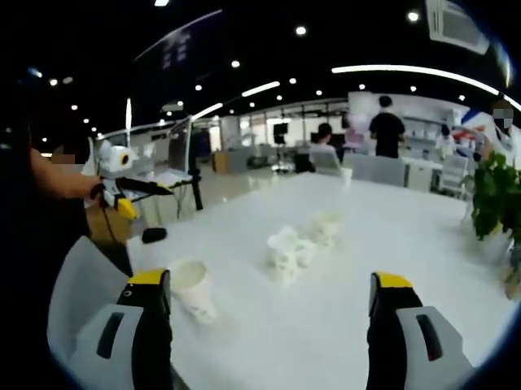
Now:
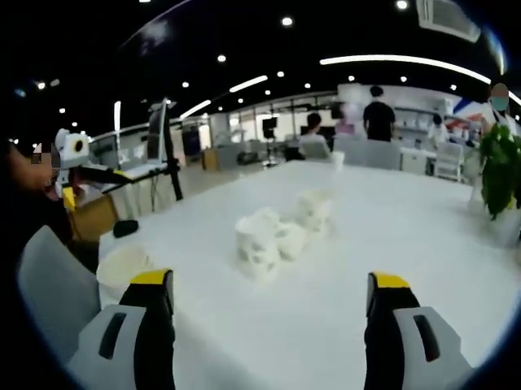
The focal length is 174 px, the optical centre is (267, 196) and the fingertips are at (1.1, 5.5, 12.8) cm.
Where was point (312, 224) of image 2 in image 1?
[322, 240]
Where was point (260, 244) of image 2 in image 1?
[285, 256]
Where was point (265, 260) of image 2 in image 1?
[288, 267]
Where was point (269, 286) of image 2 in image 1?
[290, 289]
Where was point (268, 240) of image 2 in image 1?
[289, 253]
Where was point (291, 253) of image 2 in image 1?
[305, 262]
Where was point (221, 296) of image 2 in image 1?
[253, 294]
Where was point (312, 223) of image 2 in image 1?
[322, 239]
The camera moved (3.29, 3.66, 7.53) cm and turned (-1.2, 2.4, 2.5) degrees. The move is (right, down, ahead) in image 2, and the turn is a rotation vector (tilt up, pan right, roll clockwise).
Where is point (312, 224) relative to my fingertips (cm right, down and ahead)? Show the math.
Match in image 1: (322, 240)
Lens distortion: small
With the camera's turn undone = (322, 240) rotated by (1.2, -2.4, -2.5) degrees = (316, 233)
Parallax in y = 233 - 224 = 9 px, too small to triangulate
Estimated depth ≈ 32.0 cm
Right of the camera ≈ 8.5 cm
Down from the camera ≈ 5.4 cm
Offset = (right, down, depth) - fingertips = (8.5, 5.4, 32.0) - (1.1, 5.5, 12.8) = (7.4, -0.1, 19.2) cm
If I closed now, would that point be between the fingertips? no
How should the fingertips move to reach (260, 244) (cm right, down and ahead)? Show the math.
Match in image 1: (285, 256)
Lens distortion: too large to triangulate
Estimated depth ≈ 21.8 cm
Right of the camera ≈ -0.9 cm
Down from the camera ≈ 6.2 cm
Offset = (right, down, depth) - fingertips = (-0.9, 6.2, 21.8) - (1.1, 5.5, 12.8) = (-2.0, 0.7, 9.0) cm
If I closed now, would that point be between the fingertips? no
